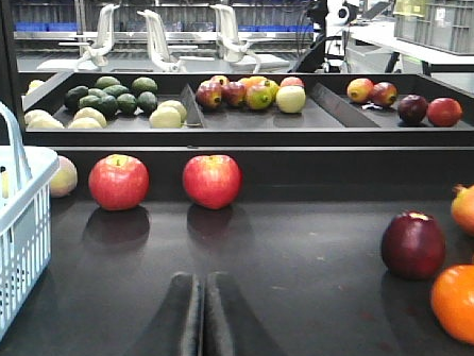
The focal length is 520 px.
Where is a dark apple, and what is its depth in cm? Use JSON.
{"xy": [412, 240], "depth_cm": 63.5}
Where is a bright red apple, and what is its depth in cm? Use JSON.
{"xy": [443, 112], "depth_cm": 129.5}
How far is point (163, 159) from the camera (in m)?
0.958
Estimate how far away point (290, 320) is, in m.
0.584
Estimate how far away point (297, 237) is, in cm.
77.7
